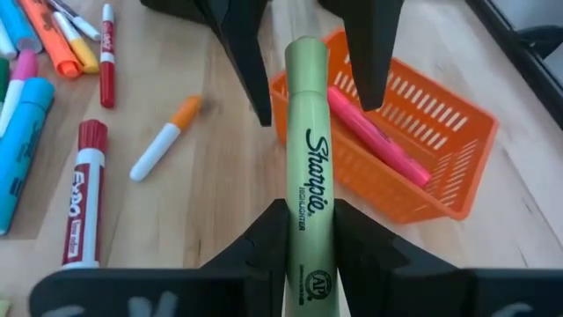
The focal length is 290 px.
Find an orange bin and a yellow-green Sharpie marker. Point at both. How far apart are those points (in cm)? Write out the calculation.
Orange bin: at (442, 130), depth ~ 24.9 cm
Yellow-green Sharpie marker: at (311, 264), depth ~ 8.8 cm
Offset across the image ~ 14.4 cm
Depth offset = 24.9 - 8.8 = 16.1 cm
Distance = sqrt(offset across the image**2 + depth offset**2) = sqrt(14.4**2 + 16.1**2) = 21.6 cm
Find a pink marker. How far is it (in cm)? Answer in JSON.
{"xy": [385, 149], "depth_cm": 24.1}
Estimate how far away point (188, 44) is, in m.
0.288
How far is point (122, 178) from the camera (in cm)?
20.1
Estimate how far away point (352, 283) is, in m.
0.081
